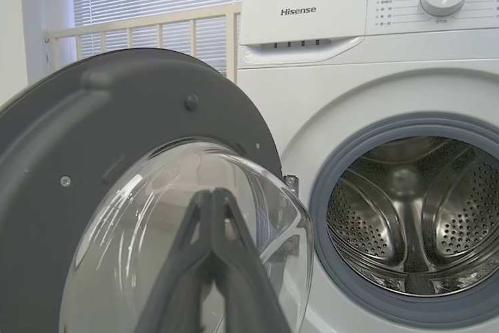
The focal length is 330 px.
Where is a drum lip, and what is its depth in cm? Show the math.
Pixel: (454, 310)
Edge pixels: (418, 113), (451, 328)
Size in the image = √((451 - 418)² + (328 - 113)²) = 218 px
Actual size ≈ 30.9 cm
Distance = focal length × actual size / size in the image = 330 × 30.9 / 218 = 46.8 cm
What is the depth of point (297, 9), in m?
0.463
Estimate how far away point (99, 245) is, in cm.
20.0
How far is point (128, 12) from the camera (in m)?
1.411
